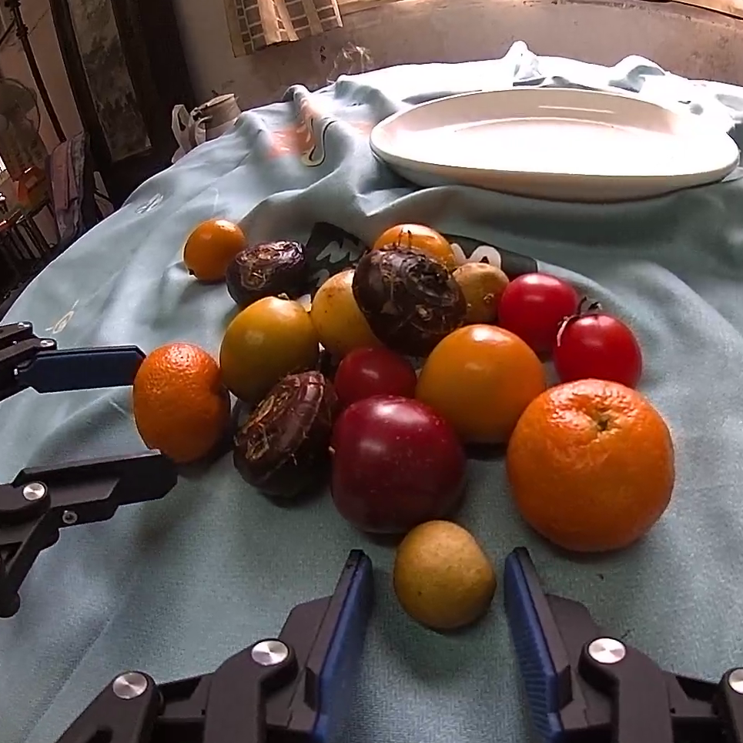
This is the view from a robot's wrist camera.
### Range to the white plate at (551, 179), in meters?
0.193 m.

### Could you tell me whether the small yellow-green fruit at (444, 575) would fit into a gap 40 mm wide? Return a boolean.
True

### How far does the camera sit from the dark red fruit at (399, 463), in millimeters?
119 mm.

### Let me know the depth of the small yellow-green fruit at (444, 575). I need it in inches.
4.2 in.

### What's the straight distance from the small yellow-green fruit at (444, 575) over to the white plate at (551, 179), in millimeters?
184 mm.

